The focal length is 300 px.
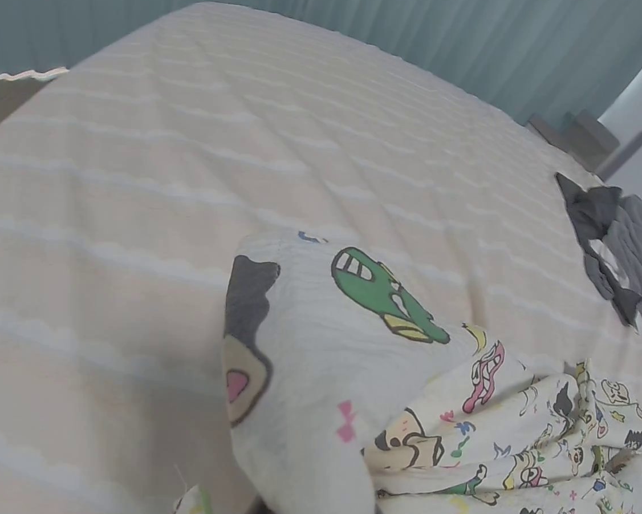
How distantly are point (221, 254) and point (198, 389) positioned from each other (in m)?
0.103

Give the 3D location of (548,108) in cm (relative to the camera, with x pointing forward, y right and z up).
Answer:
(137.1, 128.0, 89.1)

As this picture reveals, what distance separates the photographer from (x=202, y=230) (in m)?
0.229

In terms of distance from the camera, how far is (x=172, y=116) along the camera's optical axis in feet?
1.040

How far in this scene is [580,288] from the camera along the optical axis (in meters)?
0.414

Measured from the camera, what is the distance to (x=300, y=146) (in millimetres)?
349

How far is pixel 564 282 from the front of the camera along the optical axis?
0.400 meters

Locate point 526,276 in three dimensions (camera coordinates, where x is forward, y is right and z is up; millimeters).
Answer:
(358, 281, -19)

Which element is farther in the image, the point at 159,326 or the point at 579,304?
the point at 579,304

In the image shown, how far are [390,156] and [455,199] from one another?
0.363ft

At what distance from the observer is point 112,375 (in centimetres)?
14.3

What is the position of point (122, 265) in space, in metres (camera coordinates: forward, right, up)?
(0.189, -0.143, -0.002)

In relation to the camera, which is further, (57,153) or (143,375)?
(57,153)

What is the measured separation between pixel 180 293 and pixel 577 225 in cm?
80.0

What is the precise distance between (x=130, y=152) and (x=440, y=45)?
1.397m

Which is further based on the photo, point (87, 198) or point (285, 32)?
point (285, 32)

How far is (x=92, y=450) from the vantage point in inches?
4.45

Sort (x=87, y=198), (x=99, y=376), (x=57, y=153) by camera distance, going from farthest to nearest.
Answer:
(x=57, y=153) > (x=87, y=198) > (x=99, y=376)

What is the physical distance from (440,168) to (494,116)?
744mm

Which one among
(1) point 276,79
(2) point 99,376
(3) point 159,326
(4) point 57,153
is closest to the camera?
(2) point 99,376

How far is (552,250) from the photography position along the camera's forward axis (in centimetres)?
44.8

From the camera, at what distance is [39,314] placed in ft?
0.478

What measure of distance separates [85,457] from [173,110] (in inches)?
14.22
